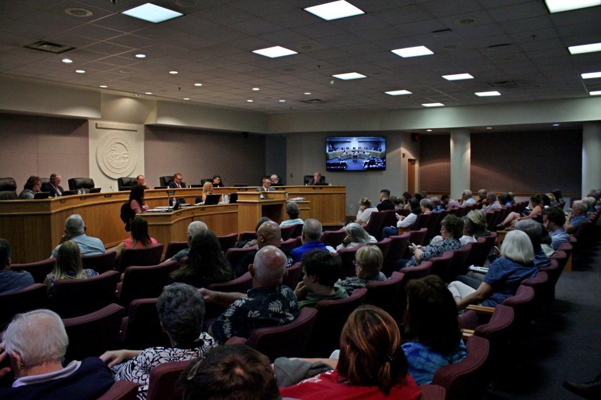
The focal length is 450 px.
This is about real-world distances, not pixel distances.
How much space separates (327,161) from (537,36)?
10.2 m

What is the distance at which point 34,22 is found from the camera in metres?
6.14

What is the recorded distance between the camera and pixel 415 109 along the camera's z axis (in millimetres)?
15156

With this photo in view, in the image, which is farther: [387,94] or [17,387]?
[387,94]

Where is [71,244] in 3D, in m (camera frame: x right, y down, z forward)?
(-1.81, 0.35, 3.58)

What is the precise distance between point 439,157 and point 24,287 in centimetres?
1724

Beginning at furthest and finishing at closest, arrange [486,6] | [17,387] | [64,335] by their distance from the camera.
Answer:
[486,6], [64,335], [17,387]

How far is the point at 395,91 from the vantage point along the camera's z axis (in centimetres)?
1185

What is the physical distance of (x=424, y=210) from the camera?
8.75m

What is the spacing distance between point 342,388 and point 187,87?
34.5ft

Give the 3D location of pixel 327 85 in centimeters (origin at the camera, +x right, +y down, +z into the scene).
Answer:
(65, -278, 1102)

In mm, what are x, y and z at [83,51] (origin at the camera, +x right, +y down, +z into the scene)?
(-3683, -2524, 7691)

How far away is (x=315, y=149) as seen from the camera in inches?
672

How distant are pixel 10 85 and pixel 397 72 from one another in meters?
8.46

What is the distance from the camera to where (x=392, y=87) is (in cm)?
1128

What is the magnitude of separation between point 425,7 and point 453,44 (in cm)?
193

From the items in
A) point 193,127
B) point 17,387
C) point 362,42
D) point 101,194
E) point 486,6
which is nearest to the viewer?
point 17,387

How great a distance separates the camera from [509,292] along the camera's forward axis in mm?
3773

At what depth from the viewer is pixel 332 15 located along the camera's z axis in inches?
236

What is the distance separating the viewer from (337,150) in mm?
16594

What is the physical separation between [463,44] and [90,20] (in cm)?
562

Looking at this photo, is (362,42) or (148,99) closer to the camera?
(362,42)

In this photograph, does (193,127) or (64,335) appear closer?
(64,335)
